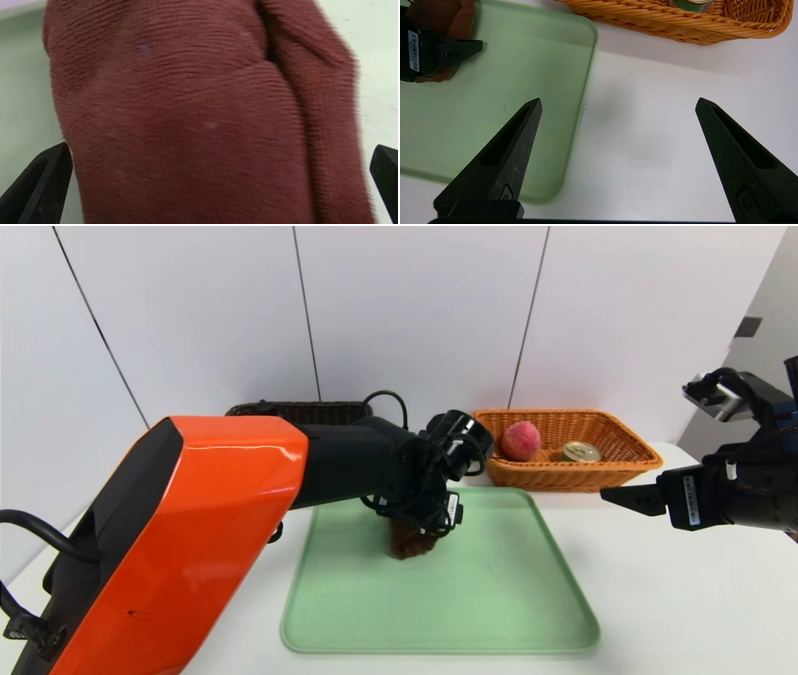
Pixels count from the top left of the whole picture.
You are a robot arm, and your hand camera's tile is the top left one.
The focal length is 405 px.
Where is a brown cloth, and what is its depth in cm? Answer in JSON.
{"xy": [210, 193], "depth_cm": 8.5}
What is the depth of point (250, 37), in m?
0.097
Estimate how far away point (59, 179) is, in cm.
10.9
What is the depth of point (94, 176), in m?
0.099
